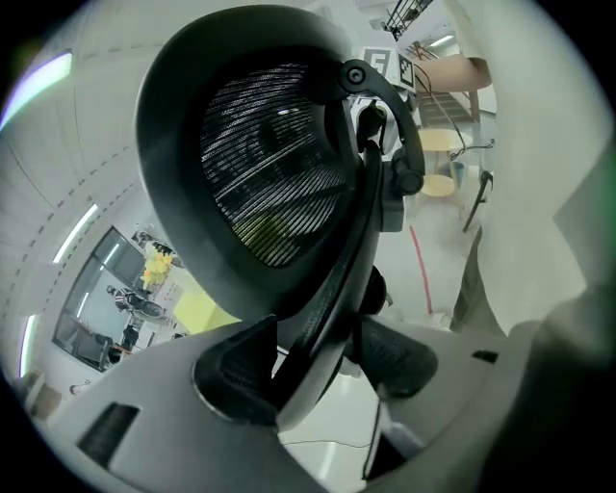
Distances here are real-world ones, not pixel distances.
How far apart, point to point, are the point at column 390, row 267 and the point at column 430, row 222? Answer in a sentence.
The 3D distance between the point at column 390, row 267 and the point at column 430, row 222 comes to 62.9 cm.
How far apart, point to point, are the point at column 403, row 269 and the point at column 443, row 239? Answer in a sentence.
The 3D distance between the point at column 403, row 269 and the point at column 443, row 239 comes to 48.7 cm.
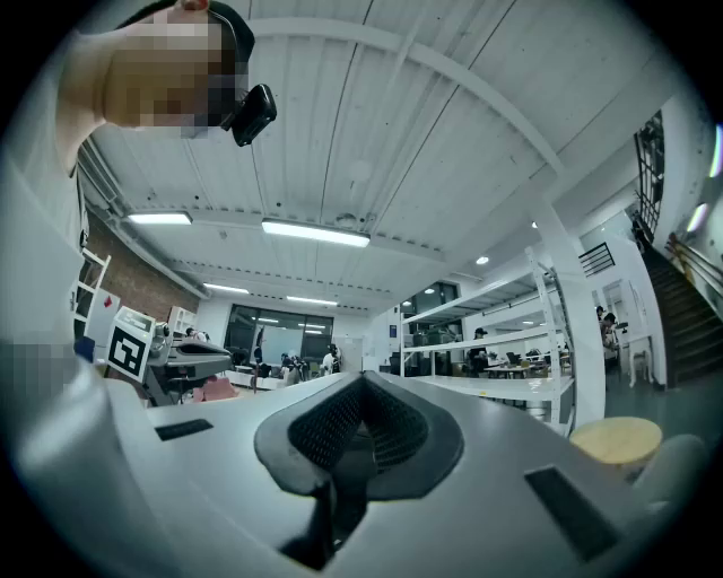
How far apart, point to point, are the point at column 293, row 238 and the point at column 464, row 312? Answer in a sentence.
The 3D distance between the point at column 293, row 238 and the point at column 464, row 312 comes to 262.7 cm.
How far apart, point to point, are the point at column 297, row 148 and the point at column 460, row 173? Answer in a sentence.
The 3D distance between the point at column 297, row 148 and the point at column 460, row 173 comes to 152.9 cm.
